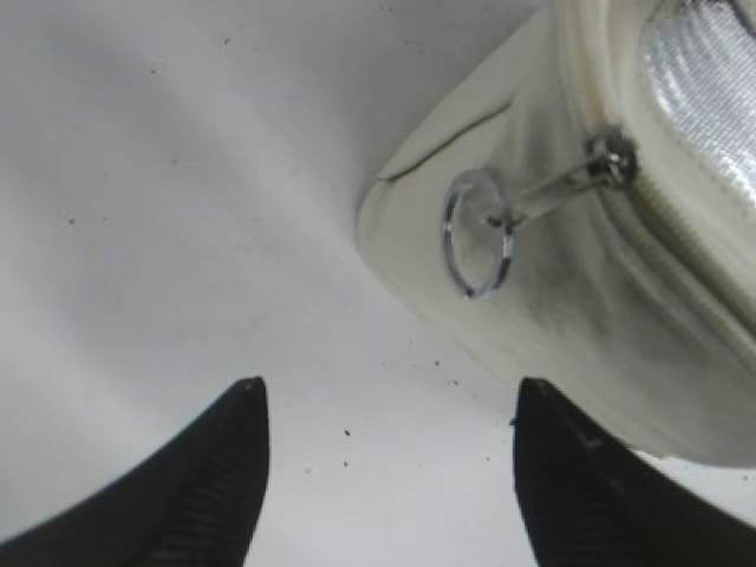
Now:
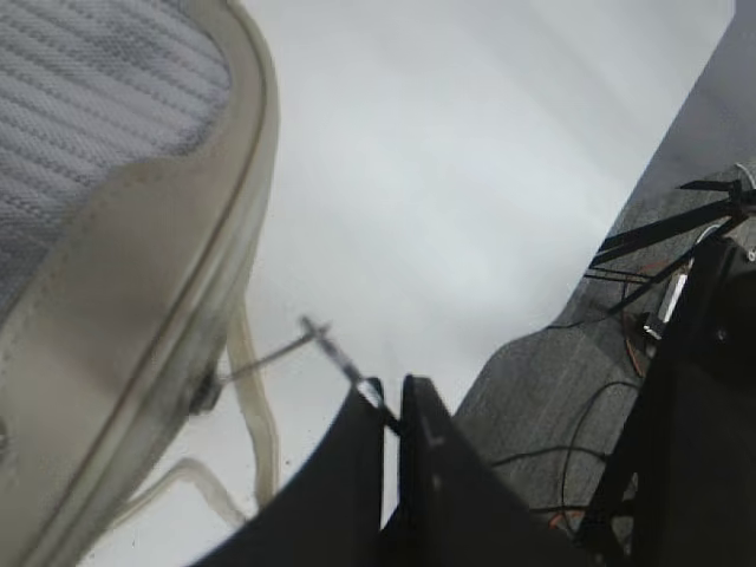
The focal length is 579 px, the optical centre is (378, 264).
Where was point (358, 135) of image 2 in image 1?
out of view
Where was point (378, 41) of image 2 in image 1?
out of view
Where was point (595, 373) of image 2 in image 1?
out of view
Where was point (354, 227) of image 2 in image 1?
out of view
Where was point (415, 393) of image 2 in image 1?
on the gripper
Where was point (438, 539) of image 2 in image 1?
on the gripper
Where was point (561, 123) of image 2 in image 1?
out of view
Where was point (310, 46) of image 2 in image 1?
out of view
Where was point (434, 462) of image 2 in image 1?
on the gripper
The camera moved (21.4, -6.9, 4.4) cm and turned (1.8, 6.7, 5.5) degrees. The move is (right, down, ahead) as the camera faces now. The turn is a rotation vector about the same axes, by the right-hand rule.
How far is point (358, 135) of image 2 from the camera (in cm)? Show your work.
In image 1: out of view, so can't triangulate
Depth ≈ 32.4 cm
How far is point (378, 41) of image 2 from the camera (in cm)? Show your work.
In image 1: out of view, so can't triangulate
Depth ≈ 34.1 cm
